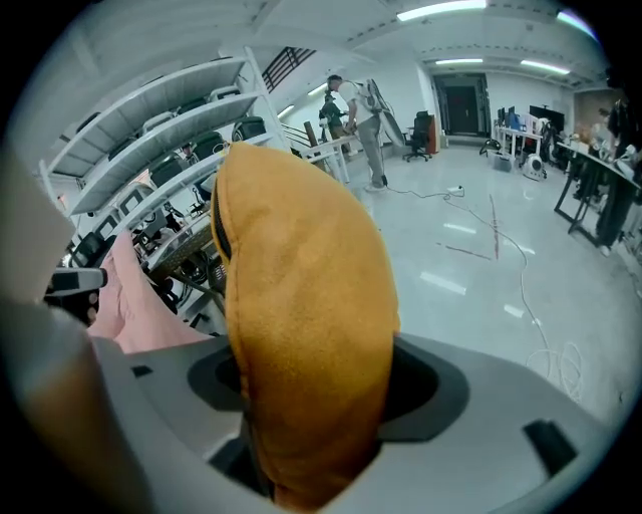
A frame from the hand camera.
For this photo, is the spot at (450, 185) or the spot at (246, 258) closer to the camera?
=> the spot at (246, 258)
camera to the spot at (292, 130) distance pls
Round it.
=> 14 ft
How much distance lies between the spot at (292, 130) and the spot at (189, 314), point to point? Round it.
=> 19 ft
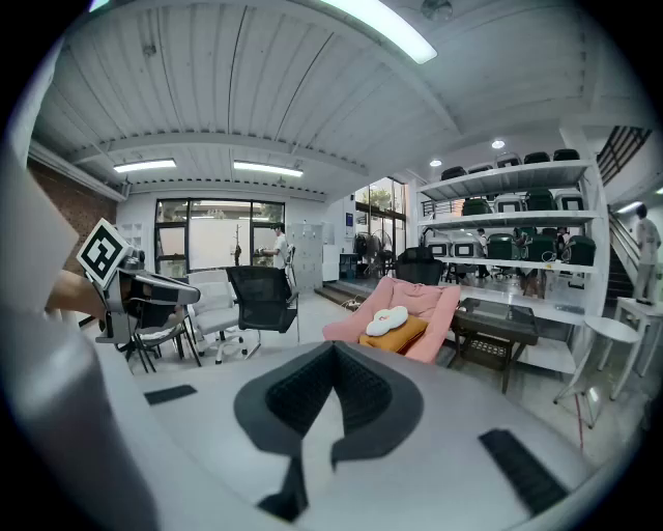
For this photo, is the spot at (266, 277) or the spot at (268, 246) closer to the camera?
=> the spot at (266, 277)
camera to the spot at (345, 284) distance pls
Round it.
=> 14 ft
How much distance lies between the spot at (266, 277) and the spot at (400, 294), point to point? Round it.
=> 4 ft
